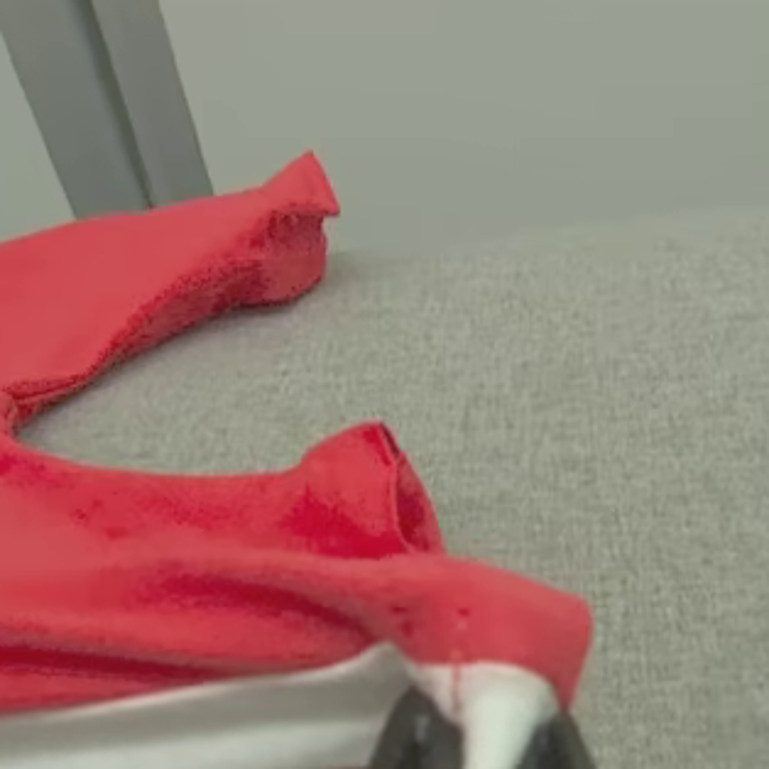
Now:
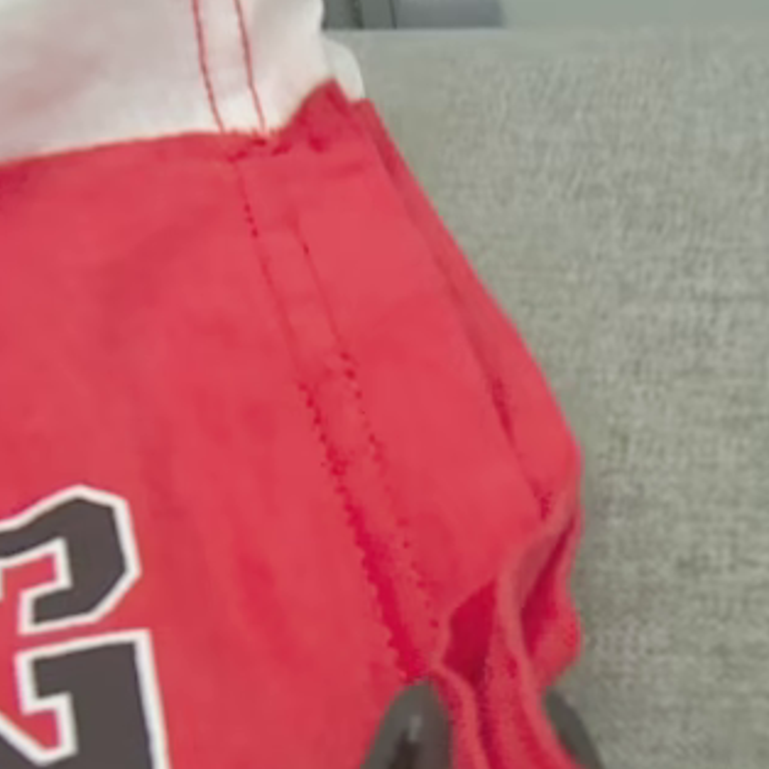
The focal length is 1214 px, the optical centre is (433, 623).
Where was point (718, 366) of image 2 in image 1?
[269, 398]
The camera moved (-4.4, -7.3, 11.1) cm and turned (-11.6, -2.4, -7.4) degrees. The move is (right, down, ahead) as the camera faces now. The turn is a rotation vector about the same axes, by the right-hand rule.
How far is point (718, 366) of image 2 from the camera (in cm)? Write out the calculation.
In image 1: (269, 398)
Lens distortion: small
Corrected for the turn = (269, 398) rotated by (11.6, 2.4, 7.4) degrees = (360, 115)
Shift in x = 360 - 718 = -358 px
Pixels from centre = 360 - 433 = -73 px
Depth = (focal length * move right - pixels from centre * move ahead) / shift = (1214 * (-4.4) - (-73) * 11.1) / (-358) = (-5341.6 - (-810.3)) / (-358) = -4531.3 / (-358) = 12.7 cm
